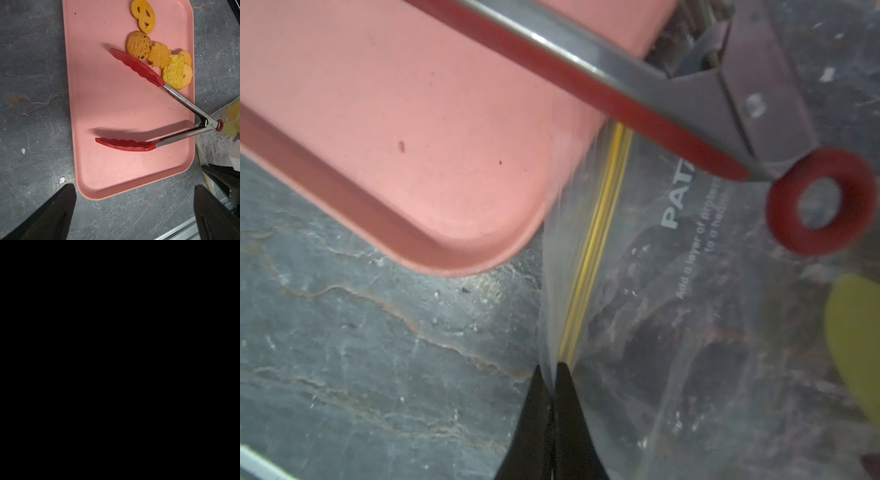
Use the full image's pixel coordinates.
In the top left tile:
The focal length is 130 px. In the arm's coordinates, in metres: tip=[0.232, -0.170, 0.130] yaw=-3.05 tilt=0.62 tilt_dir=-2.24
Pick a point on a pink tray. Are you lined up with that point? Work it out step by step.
Pink tray: pixel (105, 166)
Where the gripper would land if it went straight down: (98, 150)
Offset right in the image ≈ 0.011 m
Offset up in the image ≈ -0.024 m
Image right, in the arm's axes = (cos(yaw), sin(yaw)) = (cos(-3.05), sin(-3.05)) = (-0.996, -0.091)
Image up, in the arm's axes = (-sin(yaw), cos(yaw)) = (0.091, -0.996)
Move = offset right × image right + offset up × image up = 0.011 × (-0.996, -0.091) + (-0.024) × (0.091, -0.996) = (-0.013, 0.023) m
New position = tip + move = (0.232, -0.170) + (-0.013, 0.023) = (0.219, -0.147) m
Length of the move = √((-0.013)² + 0.023²) = 0.026 m
Lined up (within 0.02 m)? 0.026 ≥ 0.02, so no
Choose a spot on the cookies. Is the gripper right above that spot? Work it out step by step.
Cookies: pixel (139, 45)
Where the gripper would land if it went straight down: (98, 150)
Offset right in the image ≈ 0.061 m
Offset up in the image ≈ 0.149 m
Image right, in the arm's axes = (cos(yaw), sin(yaw)) = (cos(-3.05), sin(-3.05)) = (-0.996, -0.091)
Image up, in the arm's axes = (-sin(yaw), cos(yaw)) = (0.091, -0.996)
Move = offset right × image right + offset up × image up = 0.061 × (-0.996, -0.091) + 0.149 × (0.091, -0.996) = (-0.047, -0.154) m
New position = tip + move = (0.232, -0.170) + (-0.047, -0.154) = (0.185, -0.324) m
Length of the move = √((-0.047)² + (-0.154)²) = 0.161 m
Lined up (within 0.02 m)? 0.161 ≥ 0.02, so no
